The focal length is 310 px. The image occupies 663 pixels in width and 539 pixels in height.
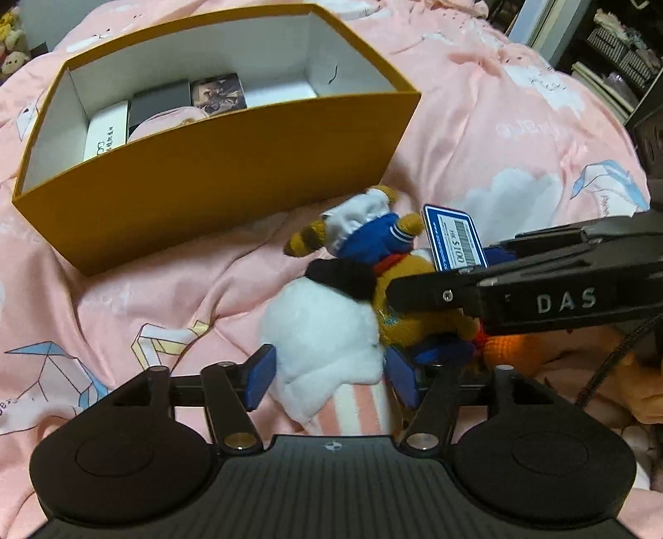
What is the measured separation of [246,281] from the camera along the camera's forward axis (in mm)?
224

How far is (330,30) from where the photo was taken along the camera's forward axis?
0.852 ft

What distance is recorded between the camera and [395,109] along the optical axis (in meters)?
0.203

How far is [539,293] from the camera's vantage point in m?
0.082

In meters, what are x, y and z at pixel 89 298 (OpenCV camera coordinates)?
(-0.185, 0.017, 0.181)

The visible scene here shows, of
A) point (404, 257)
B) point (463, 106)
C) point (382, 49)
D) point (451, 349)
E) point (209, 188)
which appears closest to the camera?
point (451, 349)

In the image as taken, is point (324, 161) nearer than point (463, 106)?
Yes

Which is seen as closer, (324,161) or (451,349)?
(451,349)

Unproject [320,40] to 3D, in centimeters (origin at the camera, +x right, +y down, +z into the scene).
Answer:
(-1.4, -27.5, 28.3)

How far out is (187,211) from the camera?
20.5 centimetres

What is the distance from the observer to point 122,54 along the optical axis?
8.11 inches

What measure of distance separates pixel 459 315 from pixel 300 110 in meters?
0.149

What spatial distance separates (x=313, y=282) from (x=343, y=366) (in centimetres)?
4.8

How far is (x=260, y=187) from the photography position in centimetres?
22.1

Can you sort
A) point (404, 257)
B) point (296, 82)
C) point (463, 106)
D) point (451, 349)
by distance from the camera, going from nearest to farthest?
point (451, 349) < point (404, 257) < point (463, 106) < point (296, 82)

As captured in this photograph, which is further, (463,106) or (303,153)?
(463,106)

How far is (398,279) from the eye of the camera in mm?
155

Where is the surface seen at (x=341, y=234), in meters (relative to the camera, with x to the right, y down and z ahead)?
(0.005, -0.025, 0.187)

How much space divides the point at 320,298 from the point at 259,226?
0.128 meters

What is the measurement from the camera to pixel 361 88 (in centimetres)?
26.0

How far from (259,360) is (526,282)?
103 mm

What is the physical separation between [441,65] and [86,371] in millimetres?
473

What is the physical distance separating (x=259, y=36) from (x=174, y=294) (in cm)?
30.3
